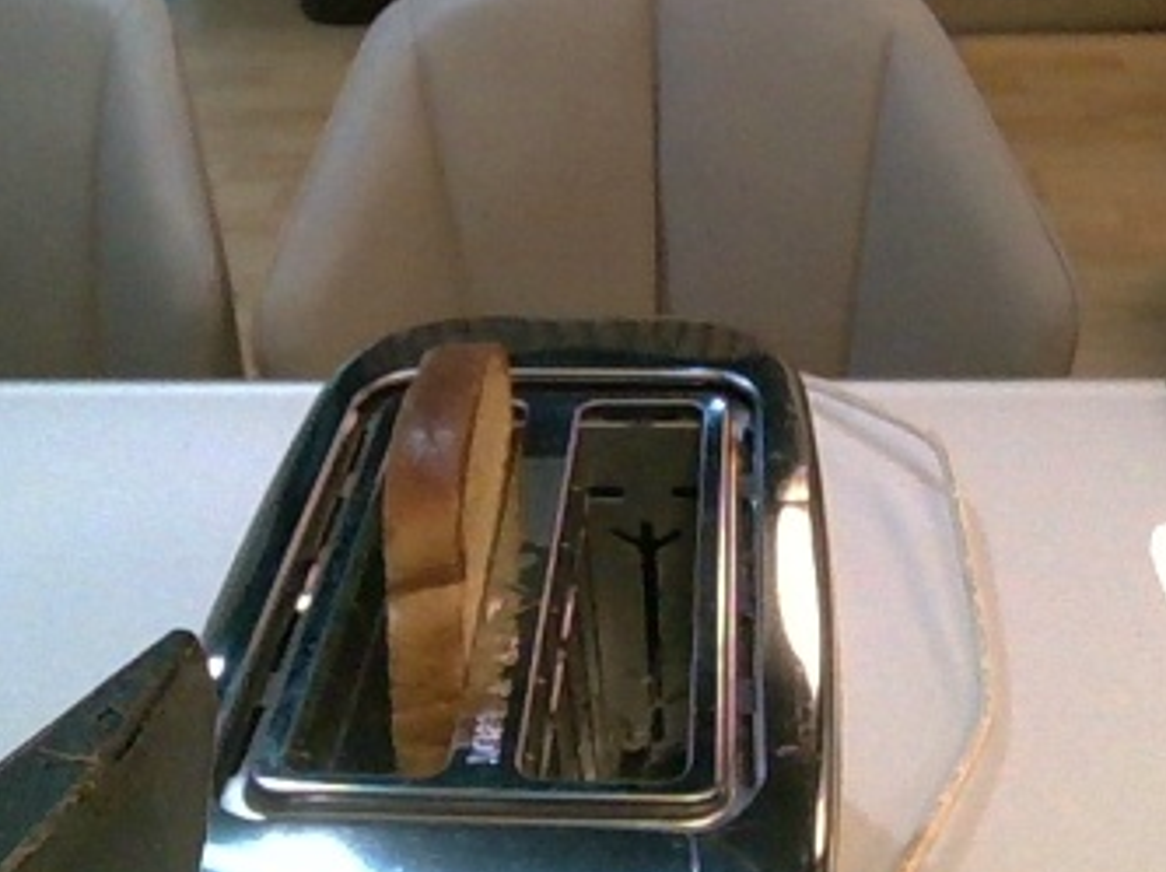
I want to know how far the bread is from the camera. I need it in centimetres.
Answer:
Around 33.5 cm.
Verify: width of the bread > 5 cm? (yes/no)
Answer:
no
